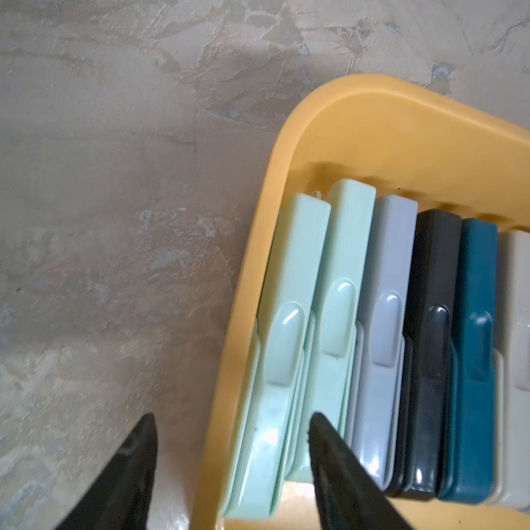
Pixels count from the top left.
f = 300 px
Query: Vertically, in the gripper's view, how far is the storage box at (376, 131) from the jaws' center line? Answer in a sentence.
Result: Jog 76 millimetres up.
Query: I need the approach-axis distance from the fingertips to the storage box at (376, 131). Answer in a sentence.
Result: The storage box at (376, 131) is 80 millimetres ahead.
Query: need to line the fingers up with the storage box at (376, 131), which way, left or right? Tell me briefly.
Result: Right.
